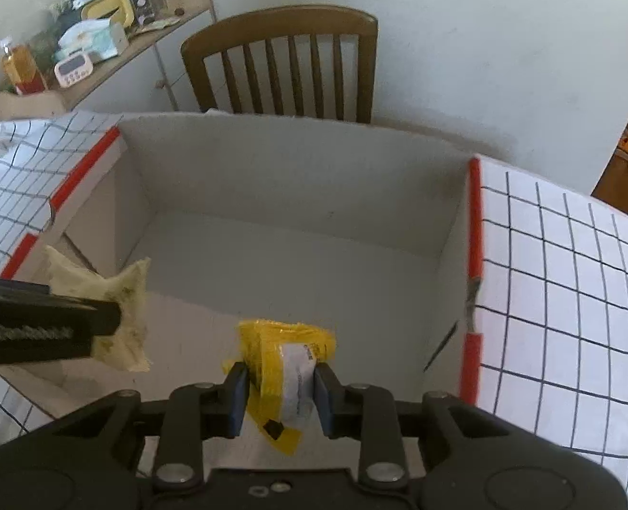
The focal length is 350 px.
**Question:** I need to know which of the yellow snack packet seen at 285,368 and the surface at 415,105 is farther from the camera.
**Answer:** surface at 415,105

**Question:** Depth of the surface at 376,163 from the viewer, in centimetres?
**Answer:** 23.3

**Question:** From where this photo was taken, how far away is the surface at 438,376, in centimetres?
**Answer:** 18.1

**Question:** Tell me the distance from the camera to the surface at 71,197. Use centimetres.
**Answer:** 21.7

